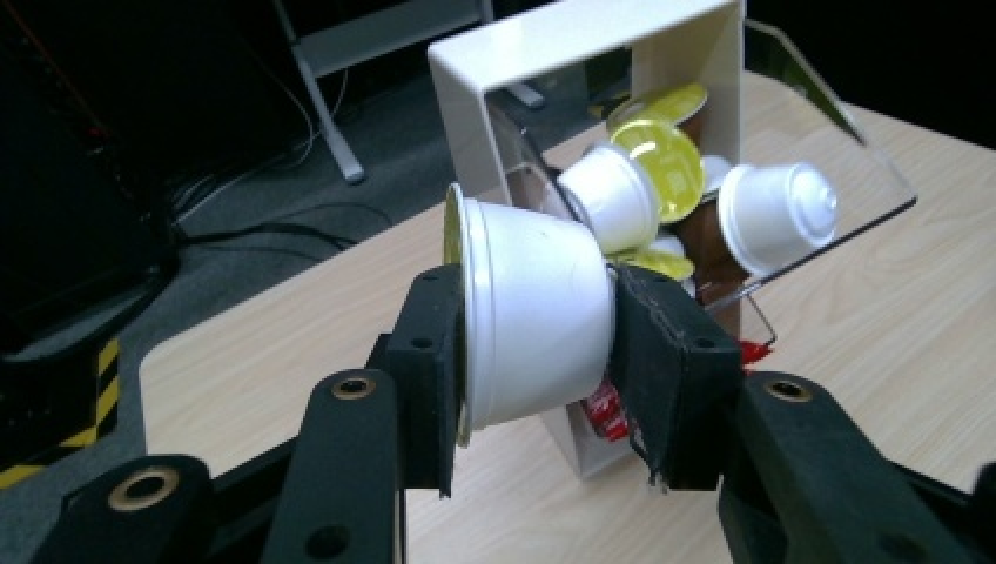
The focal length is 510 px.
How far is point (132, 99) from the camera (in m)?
1.630
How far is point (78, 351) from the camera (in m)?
1.386
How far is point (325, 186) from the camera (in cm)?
177.6
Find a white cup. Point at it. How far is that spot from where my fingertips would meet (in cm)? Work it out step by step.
Where the fingertips would meet: pixel (544, 311), depth ≈ 11.2 cm
White cup: pixel (776, 205), depth ≈ 21.0 cm
Ahead = object depth − fingertip depth = 21.0 − 11.2 = 9.8 cm
Right of the fingertips ≈ 10.6 cm
Down from the fingertips ≈ -3.8 cm
Distance = √(ahead² + right² + down²) = √(9.8² + 10.6² + (-3.8)²) = 14.9 cm
